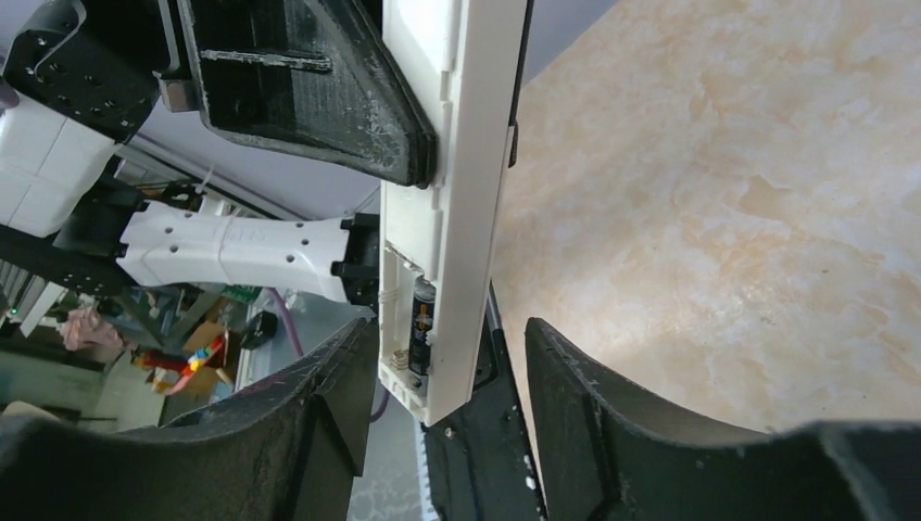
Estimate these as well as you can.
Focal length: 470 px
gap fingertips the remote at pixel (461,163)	6.0 centimeters
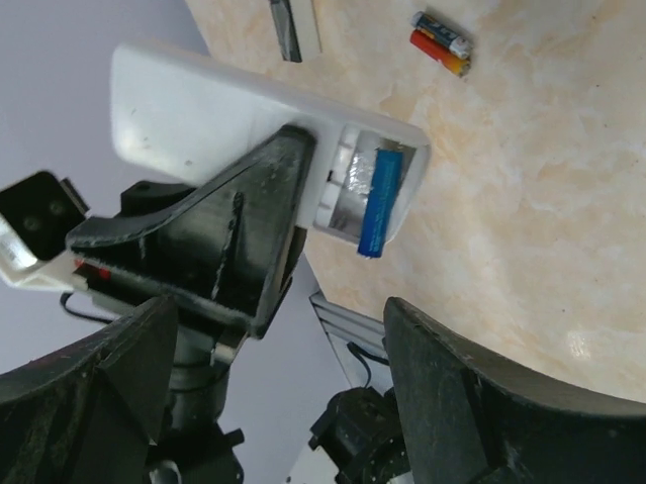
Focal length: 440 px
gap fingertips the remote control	7.9 centimeters
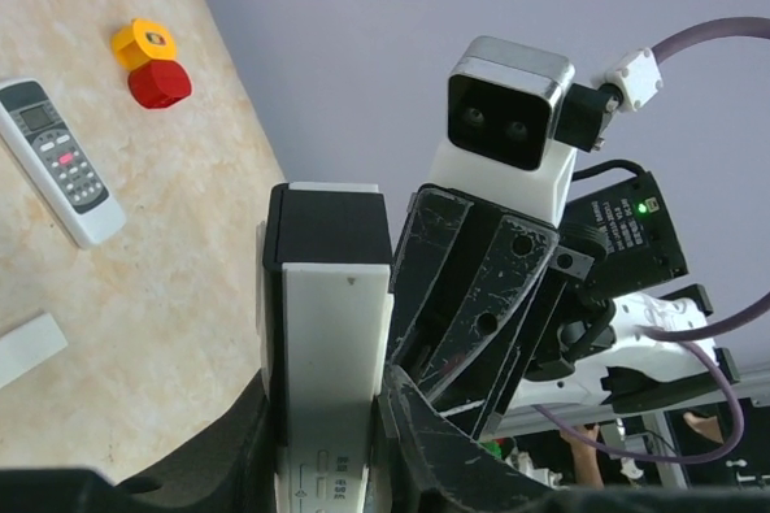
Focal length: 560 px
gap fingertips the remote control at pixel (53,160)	37.3 centimeters
